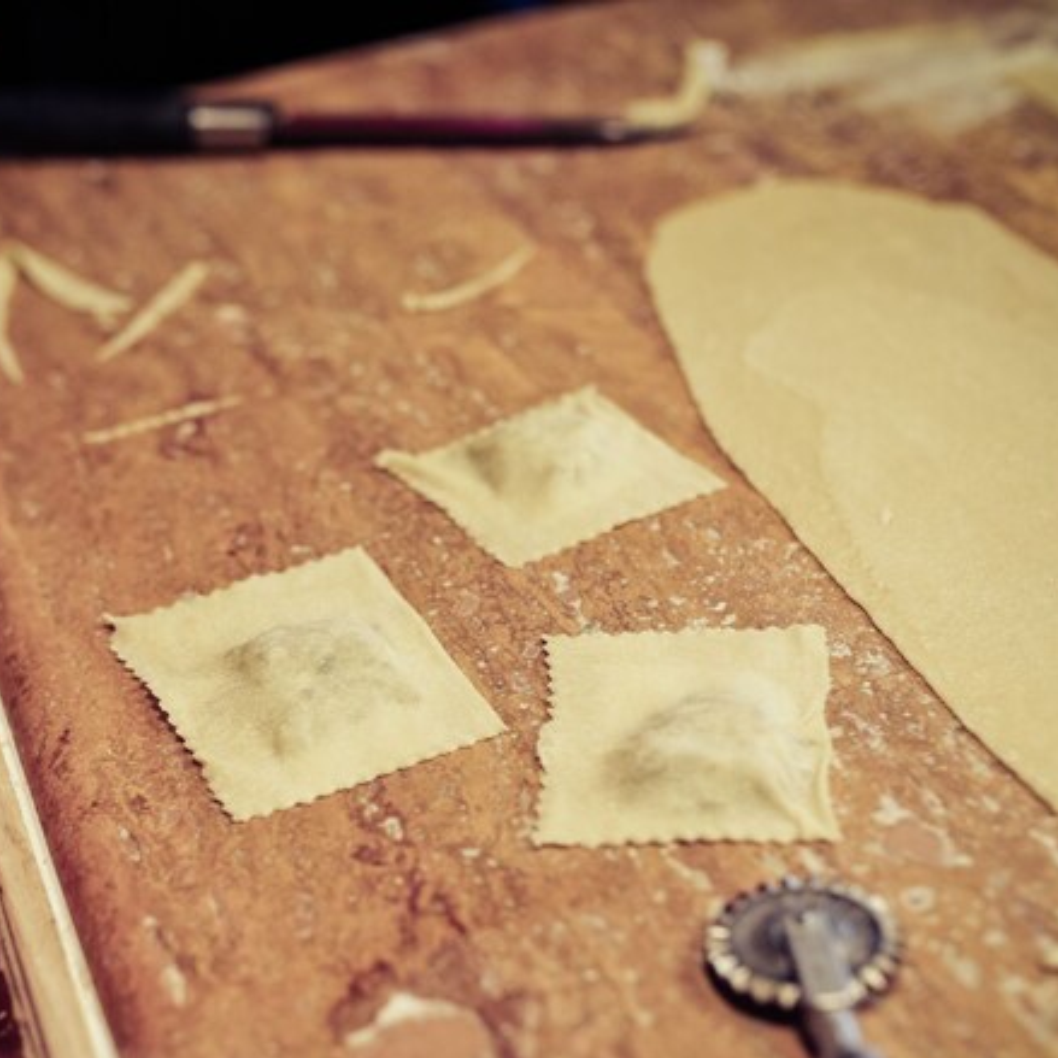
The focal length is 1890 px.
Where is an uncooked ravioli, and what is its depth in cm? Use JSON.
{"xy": [304, 680], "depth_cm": 40.6}
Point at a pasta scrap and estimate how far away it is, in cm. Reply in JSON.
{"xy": [471, 285], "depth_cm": 53.1}
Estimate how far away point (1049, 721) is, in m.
0.39
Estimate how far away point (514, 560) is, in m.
0.44
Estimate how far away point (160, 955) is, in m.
0.36
